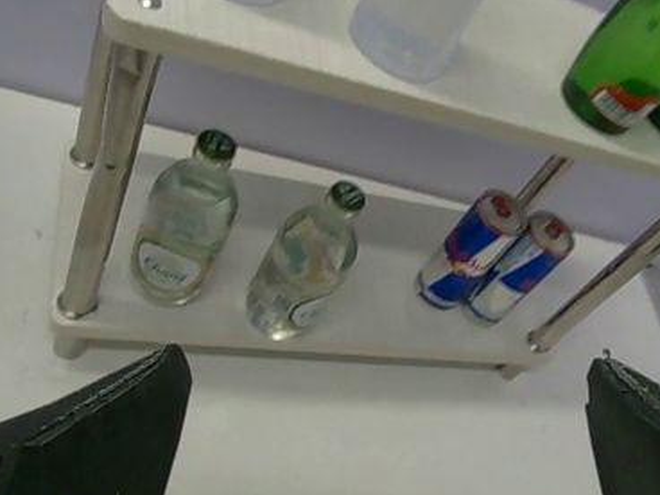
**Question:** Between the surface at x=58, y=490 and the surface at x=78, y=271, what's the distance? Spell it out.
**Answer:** four hundred fifty-one millimetres

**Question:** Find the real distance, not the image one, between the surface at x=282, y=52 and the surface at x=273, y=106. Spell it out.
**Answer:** four hundred twelve millimetres

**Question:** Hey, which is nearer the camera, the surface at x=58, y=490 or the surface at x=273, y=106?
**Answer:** the surface at x=58, y=490

